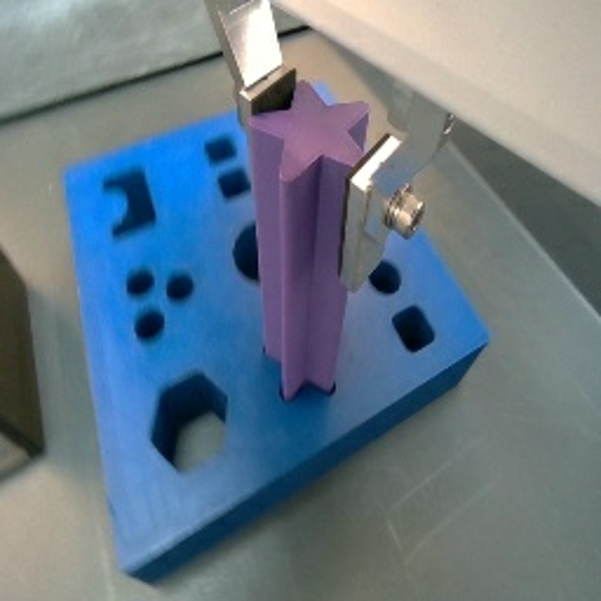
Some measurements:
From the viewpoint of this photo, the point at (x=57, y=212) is 31.9 centimeters away.
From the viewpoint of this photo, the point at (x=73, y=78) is 39.3 centimeters away.
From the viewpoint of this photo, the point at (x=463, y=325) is 22.7 centimeters away.
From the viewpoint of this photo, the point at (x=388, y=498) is 22.7 centimeters away.
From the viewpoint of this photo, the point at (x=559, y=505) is 22.9 centimeters away.
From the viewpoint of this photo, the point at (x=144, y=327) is 22.5 centimeters away.
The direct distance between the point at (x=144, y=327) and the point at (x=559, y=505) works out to 27.4 centimeters.
